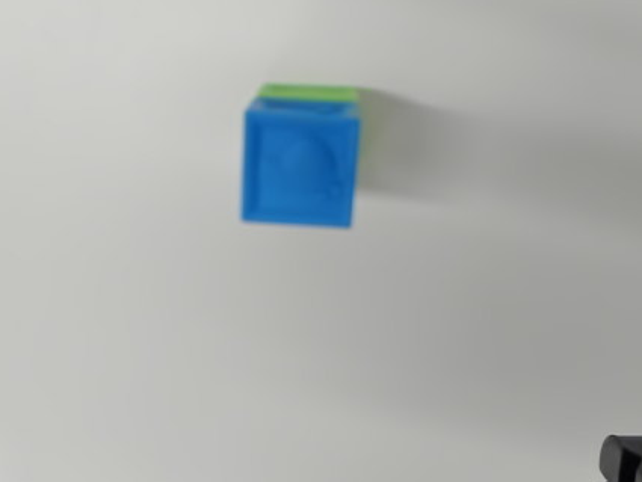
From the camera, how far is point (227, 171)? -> About 46.6 cm
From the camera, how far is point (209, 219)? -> About 47.4 cm
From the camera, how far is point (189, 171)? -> About 46.6 cm
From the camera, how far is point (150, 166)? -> About 46.4 cm
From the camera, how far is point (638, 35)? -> About 44.6 cm
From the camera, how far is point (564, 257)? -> About 48.3 cm
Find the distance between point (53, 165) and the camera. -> About 46.4 cm
